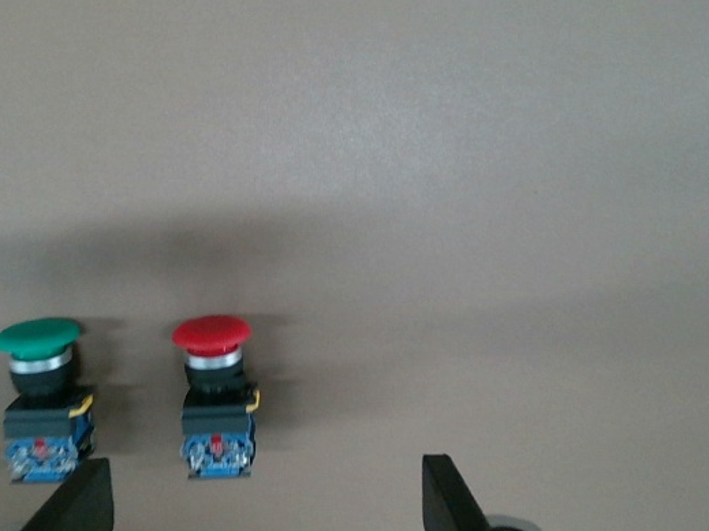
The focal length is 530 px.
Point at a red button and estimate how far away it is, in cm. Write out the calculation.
Location: (209, 336)
Endpoints: (172, 336), (249, 336)
Span in pixels = 249 − 172 = 77 px
True span ≈ 3.8 cm
Distance from the camera = focal length × true span ÷ span in pixels = 530 × 3.8 ÷ 77 = 26.2 cm
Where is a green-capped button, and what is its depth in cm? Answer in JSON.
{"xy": [40, 339], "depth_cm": 25.6}
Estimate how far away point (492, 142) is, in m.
0.273
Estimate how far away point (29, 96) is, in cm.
26.2
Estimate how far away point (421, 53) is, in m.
0.265
